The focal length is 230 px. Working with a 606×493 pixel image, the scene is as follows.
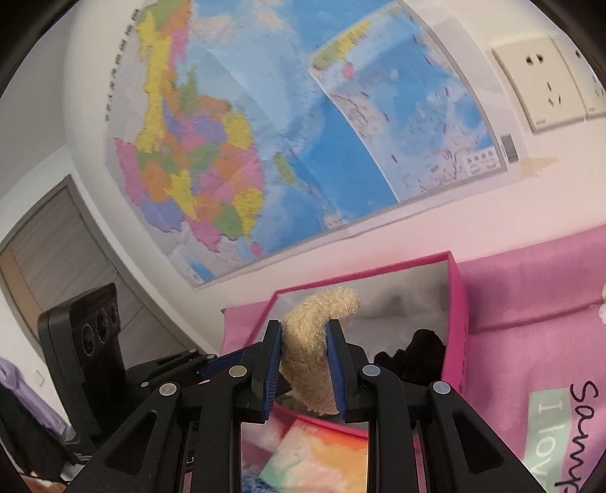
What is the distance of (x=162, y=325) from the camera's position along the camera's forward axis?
49.79 inches

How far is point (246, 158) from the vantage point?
29.2cm

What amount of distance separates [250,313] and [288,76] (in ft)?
1.672

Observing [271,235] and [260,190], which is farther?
[271,235]

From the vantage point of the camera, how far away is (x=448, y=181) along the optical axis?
0.193 meters

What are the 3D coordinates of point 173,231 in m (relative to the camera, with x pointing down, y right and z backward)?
(-0.099, -0.364, -0.570)

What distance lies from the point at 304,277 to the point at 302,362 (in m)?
0.316

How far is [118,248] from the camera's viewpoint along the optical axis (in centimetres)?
114.0

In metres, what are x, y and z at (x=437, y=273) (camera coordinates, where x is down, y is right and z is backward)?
(0.007, 0.139, -0.218)

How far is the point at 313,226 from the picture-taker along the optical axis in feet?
1.061

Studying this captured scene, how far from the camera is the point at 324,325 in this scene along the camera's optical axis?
4.30 inches

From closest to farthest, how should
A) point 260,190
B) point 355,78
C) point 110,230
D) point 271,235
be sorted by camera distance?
point 355,78 → point 260,190 → point 271,235 → point 110,230

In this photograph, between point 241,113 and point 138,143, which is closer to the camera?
point 241,113

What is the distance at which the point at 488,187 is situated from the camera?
0.171 m

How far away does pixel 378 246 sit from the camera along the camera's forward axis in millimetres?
294

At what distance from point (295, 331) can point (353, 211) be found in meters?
0.208

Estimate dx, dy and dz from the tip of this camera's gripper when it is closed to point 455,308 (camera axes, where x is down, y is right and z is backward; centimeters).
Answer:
(-0.2, 12.3, -3.3)

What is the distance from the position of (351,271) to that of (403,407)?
300 millimetres

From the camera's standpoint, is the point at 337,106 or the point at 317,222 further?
the point at 317,222

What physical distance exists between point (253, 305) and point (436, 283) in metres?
0.436

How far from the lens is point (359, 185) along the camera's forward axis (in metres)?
0.249

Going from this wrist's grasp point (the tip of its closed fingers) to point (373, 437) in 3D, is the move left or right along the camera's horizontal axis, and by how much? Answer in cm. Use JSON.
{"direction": "right", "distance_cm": 1.8}

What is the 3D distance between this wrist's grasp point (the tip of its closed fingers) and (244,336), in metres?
0.498

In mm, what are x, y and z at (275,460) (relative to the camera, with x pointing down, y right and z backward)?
(197, -30, -176)

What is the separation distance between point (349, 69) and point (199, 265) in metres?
0.597

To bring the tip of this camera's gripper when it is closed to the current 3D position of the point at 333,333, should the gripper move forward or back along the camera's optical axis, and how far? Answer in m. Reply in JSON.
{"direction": "back", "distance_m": 0.033}

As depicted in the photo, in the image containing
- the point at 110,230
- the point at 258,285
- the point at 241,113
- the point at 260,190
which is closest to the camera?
the point at 241,113
